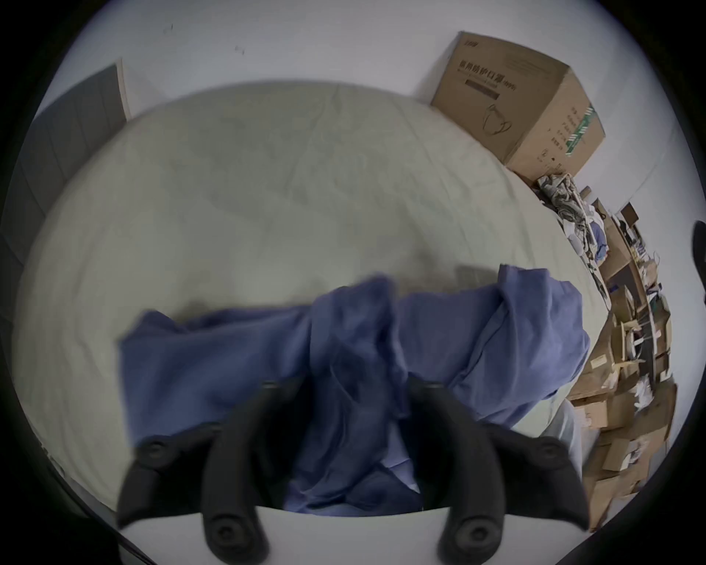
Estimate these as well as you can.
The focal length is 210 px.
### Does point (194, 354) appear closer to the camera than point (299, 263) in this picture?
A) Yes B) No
A) Yes

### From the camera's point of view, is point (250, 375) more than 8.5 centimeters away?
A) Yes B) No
A) Yes

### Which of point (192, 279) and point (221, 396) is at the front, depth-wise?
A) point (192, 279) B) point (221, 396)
B) point (221, 396)

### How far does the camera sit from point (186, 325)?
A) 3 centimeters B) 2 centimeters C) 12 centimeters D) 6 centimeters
C) 12 centimeters

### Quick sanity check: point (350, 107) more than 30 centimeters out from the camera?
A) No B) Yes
B) Yes

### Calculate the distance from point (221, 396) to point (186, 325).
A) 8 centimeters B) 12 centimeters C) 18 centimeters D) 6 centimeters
D) 6 centimeters

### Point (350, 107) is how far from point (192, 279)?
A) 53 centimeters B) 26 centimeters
A) 53 centimeters

